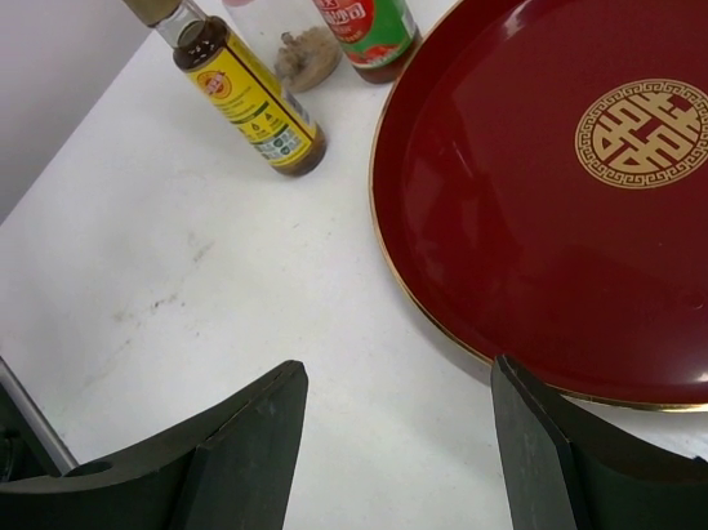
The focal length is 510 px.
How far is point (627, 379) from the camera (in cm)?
22.5
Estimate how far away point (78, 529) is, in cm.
5.2
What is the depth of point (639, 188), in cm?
25.6
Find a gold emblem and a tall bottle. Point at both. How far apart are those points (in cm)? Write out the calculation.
Gold emblem: at (651, 130), depth: about 26.5 cm
Tall bottle: at (210, 53), depth: about 27.5 cm
Offset across the image: about 24.1 cm
Depth offset = 27.5 - 26.5 = 1.0 cm
Straight-line distance = sqrt(offset across the image^2 + depth offset^2) = sqrt(24.1^2 + 1.0^2) = 24.1 cm
